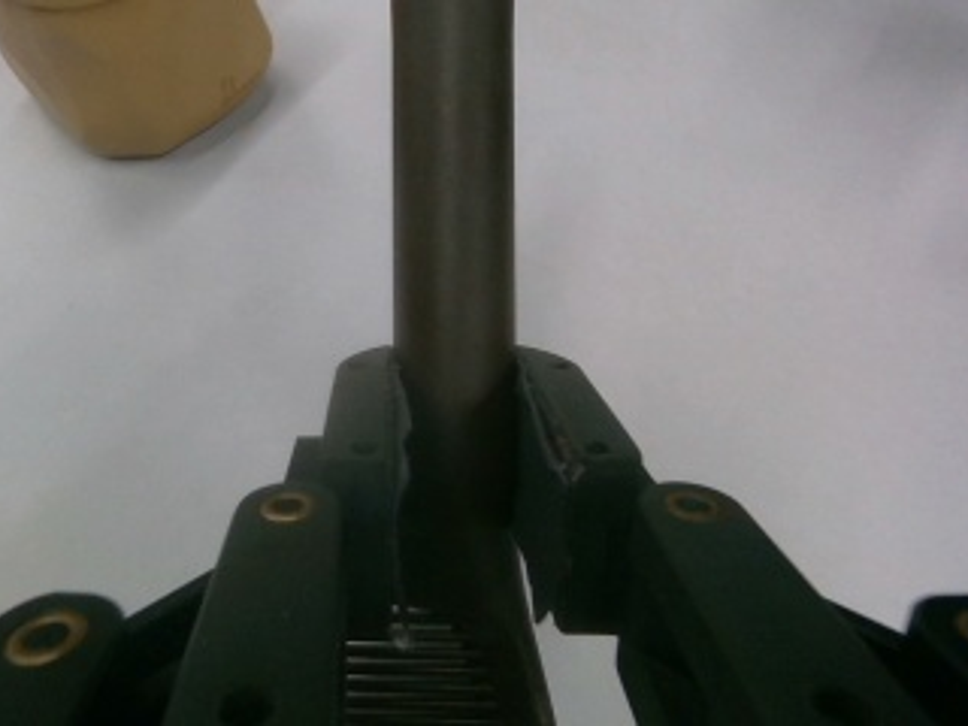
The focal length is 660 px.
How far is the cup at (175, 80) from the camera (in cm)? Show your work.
Real size: about 7.5 cm
Edge pixels: (19, 80), (261, 80)
Size in pixels = 261 - 19 = 242 px
Depth = focal length * real size / size in pixels = 660 * 7.5 / 242 = 20.5 cm
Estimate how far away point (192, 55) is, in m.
0.197
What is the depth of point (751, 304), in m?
0.220
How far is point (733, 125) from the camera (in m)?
0.257
